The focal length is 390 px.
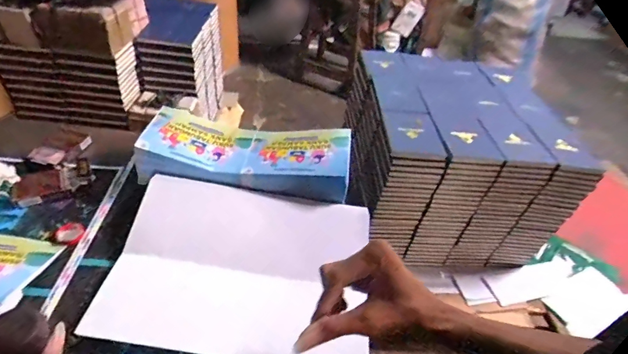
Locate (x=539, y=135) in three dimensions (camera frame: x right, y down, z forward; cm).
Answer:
(86.8, -16.0, 151.8)

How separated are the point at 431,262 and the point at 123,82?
4.150 ft

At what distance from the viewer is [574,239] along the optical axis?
1.312 meters

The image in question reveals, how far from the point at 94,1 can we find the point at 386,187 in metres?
1.111

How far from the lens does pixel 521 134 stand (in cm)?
148.4

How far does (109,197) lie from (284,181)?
9.87 inches

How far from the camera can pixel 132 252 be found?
1.610 ft

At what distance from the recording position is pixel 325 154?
0.576 meters

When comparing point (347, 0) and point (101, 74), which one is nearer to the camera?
point (101, 74)

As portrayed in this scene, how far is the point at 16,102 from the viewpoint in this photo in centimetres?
144.6

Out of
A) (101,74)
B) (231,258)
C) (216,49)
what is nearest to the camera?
(231,258)

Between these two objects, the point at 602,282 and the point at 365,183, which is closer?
the point at 365,183

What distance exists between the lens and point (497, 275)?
1369 mm

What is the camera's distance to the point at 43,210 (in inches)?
21.05

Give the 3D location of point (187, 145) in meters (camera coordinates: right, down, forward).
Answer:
(-0.187, -0.047, 0.584)

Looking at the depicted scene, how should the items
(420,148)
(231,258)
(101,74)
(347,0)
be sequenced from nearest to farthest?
(231,258)
(420,148)
(101,74)
(347,0)

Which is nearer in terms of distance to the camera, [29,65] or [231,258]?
[231,258]

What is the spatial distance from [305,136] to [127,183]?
27.7cm

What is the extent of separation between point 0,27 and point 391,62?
1321 millimetres

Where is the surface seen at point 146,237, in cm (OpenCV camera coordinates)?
(-21.3, 7.6, 50.0)

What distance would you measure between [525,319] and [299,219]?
1.043m

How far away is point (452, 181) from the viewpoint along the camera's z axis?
43.70 inches

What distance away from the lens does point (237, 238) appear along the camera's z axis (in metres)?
0.533
